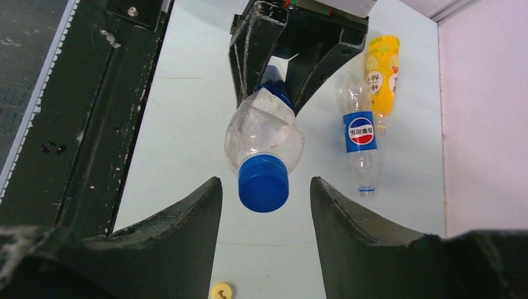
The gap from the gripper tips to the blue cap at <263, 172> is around 0.5 cm.
